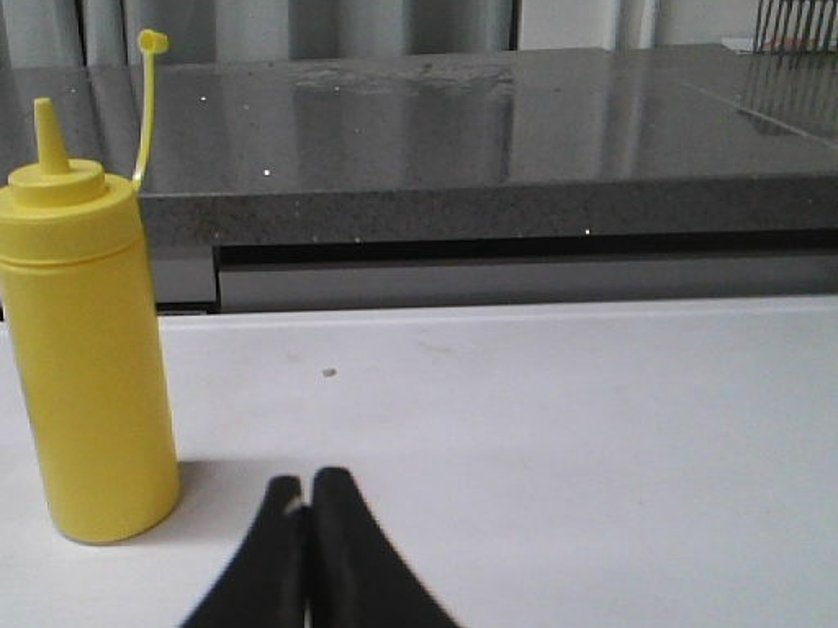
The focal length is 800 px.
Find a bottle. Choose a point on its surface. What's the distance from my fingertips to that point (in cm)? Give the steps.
Where the fingertips would meet: pixel (329, 534), depth ≈ 11.7 cm
Bottle: pixel (64, 226), depth ≈ 31.0 cm
Ahead = object depth − fingertip depth = 31.0 − 11.7 = 19.3 cm
Right of the fingertips ≈ -9.7 cm
Down from the fingertips ≈ -6.5 cm
Straight-line distance = √(ahead² + right² + down²) = √(19.3² + (-9.7)² + (-6.5)²) = 22.6 cm
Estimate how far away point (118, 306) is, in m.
0.333
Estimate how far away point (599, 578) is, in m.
0.350
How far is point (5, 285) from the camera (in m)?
0.324
